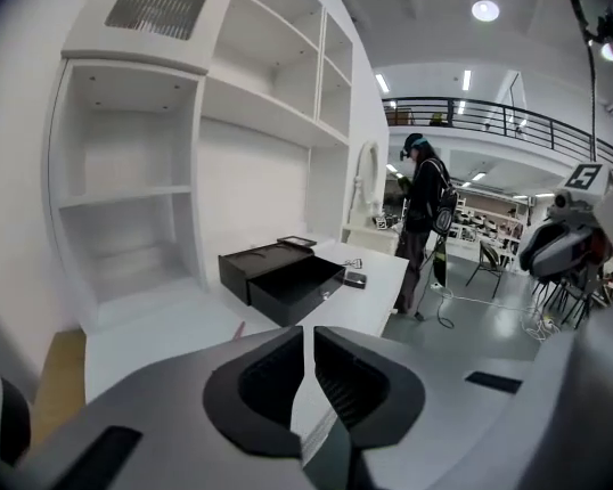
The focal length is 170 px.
open black box position in the image = <283, 275>
Distance (the spot at pixel <321, 236>, the spot at pixel <447, 209>) = 39.7 inches.
greater camera distance (the spot at pixel <219, 252>, the spot at pixel <406, 213>) = The spot at pixel <406, 213>.
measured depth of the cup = Can't see any cup.
